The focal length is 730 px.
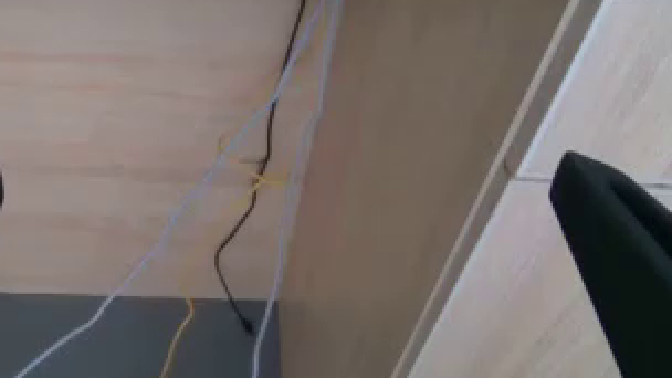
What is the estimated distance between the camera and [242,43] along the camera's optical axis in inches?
37.02

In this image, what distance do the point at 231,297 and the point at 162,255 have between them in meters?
0.158

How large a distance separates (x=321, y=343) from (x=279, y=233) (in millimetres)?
295

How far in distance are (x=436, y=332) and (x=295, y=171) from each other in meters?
0.563

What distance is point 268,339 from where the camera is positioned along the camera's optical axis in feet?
4.179

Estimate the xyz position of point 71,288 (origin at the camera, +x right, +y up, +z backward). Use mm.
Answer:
(-477, -180, -1264)

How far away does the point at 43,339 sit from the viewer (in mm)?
1202

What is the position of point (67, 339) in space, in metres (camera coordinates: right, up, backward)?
(-0.464, -0.260, -1.206)

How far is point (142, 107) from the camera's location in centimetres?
99.5

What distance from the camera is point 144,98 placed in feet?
3.236

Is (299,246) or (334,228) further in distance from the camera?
(299,246)

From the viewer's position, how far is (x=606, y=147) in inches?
16.26

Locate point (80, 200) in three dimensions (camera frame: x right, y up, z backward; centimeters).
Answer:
(-40.3, -1.7, -111.0)

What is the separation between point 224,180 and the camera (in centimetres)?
110.9

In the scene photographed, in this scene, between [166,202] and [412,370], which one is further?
[166,202]

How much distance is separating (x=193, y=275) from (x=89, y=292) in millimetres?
199

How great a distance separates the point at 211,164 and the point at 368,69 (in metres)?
0.382

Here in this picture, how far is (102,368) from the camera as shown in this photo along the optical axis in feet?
3.890

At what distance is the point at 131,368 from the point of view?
119.5 cm

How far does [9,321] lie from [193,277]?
1.089ft

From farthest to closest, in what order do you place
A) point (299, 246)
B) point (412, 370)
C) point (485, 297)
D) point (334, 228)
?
1. point (299, 246)
2. point (334, 228)
3. point (412, 370)
4. point (485, 297)

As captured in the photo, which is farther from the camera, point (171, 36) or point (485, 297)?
point (171, 36)

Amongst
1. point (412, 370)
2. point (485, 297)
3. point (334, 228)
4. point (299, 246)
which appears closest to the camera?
point (485, 297)
